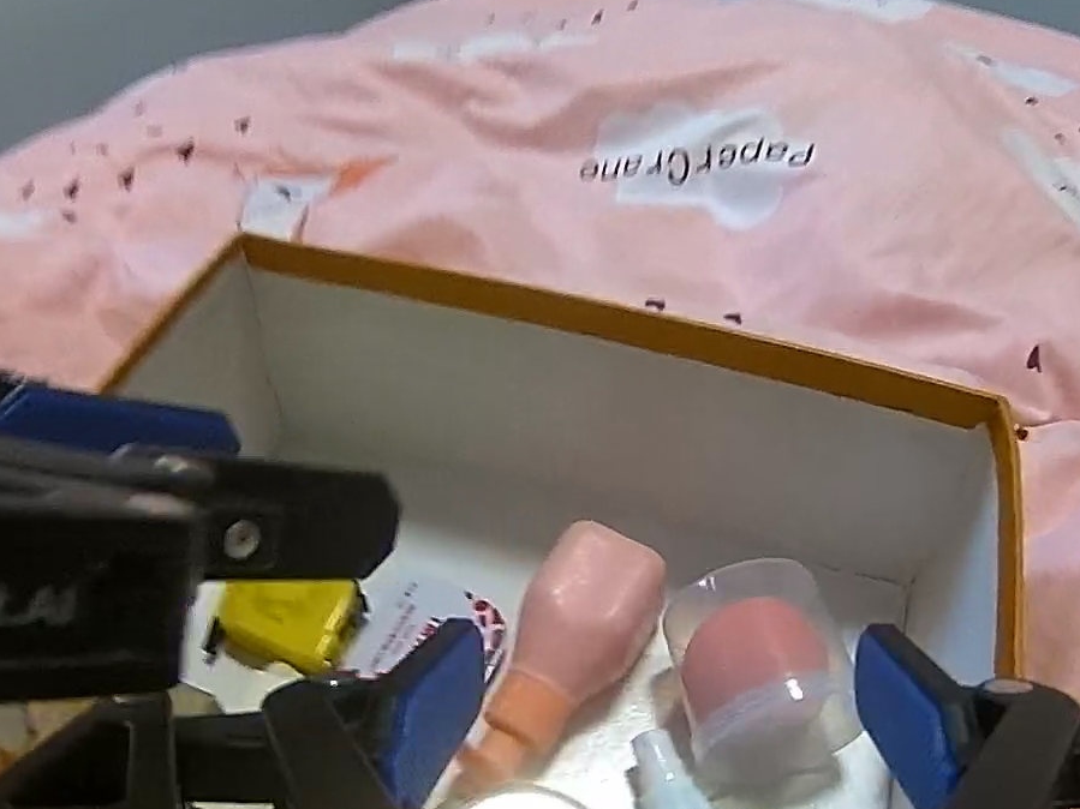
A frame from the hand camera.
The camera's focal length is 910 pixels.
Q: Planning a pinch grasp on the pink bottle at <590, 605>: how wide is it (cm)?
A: 4
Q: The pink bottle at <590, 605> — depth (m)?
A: 0.31
